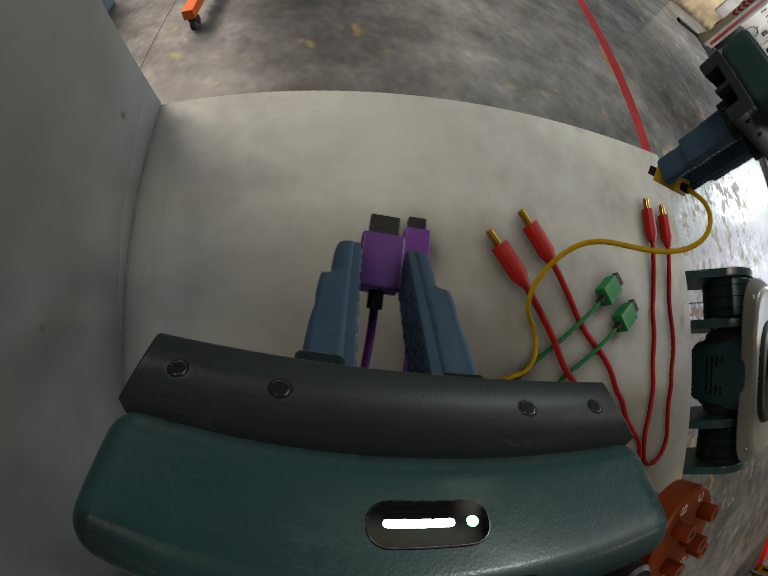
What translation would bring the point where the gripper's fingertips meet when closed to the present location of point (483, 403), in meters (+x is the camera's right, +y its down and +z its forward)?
(0.022, 0.034, -0.089)

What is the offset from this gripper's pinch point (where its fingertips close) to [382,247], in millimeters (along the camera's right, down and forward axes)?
(1, -8, -2)

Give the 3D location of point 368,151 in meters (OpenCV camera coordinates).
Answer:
(-0.013, -0.117, 0.274)

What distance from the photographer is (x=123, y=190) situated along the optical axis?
214 millimetres

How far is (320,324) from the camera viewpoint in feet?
0.308

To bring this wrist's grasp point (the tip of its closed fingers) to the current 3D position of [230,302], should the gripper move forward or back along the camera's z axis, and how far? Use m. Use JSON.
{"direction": "forward", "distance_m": 0.086}

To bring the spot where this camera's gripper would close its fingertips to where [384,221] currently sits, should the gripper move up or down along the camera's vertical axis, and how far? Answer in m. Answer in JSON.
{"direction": "up", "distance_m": 0.021}

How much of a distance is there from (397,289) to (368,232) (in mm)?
29

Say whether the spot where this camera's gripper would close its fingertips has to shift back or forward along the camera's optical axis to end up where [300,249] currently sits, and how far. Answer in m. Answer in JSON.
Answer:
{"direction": "forward", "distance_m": 0.100}

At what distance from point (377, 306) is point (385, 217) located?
1.67 inches

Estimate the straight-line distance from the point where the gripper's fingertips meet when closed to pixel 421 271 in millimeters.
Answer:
26

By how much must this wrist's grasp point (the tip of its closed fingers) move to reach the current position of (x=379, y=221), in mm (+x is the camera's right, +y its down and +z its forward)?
(0, -21, 3)

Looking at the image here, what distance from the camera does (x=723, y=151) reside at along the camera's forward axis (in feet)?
0.469

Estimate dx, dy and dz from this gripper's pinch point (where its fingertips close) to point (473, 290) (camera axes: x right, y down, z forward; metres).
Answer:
(0.075, 0.012, 0.116)

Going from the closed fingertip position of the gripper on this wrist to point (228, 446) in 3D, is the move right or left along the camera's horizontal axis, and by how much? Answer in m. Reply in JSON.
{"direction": "left", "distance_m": 0.022}

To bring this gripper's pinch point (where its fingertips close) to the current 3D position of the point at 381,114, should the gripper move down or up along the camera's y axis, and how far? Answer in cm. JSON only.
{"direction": "up", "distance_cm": 14.9}

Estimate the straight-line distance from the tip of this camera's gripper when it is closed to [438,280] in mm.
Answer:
122

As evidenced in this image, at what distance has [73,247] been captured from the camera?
0.156m

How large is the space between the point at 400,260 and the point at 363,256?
1.7 centimetres

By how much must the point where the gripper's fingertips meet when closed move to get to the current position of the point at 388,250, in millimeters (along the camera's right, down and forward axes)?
(4, -6, -2)
